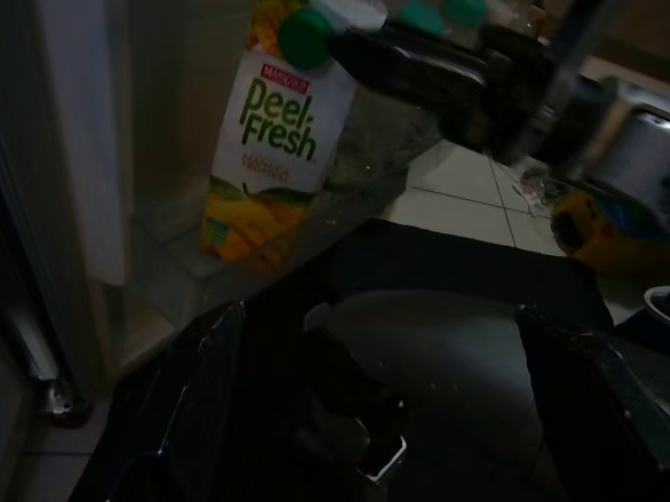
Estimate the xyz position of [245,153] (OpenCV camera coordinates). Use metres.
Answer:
(-0.047, -0.052, 0.248)

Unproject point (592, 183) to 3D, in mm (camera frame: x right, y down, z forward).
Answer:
(128, -34, 227)

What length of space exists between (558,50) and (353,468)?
0.451 m

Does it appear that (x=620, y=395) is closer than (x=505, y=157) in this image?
Yes

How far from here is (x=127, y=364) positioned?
0.499 meters

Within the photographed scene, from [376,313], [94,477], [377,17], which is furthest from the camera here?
[376,313]

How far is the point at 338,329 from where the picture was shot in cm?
40.6

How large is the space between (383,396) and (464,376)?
126 mm

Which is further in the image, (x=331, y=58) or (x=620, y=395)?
(x=331, y=58)

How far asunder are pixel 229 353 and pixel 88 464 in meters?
0.036

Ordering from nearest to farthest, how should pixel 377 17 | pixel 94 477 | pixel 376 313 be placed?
pixel 94 477 < pixel 377 17 < pixel 376 313

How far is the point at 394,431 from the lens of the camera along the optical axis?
18.75 inches

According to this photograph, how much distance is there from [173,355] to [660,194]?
23.2 cm

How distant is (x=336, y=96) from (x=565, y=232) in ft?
3.130

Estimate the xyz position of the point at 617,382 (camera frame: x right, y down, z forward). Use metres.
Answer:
(0.046, 0.021, 0.075)

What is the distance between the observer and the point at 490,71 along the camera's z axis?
20.9cm

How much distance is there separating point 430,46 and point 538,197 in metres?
0.921

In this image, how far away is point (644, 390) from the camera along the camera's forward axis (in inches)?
2.91

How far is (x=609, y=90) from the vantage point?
0.211 metres

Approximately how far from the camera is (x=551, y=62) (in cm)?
20.7

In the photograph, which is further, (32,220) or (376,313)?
(376,313)

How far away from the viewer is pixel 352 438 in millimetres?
472

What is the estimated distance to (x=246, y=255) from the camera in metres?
0.298
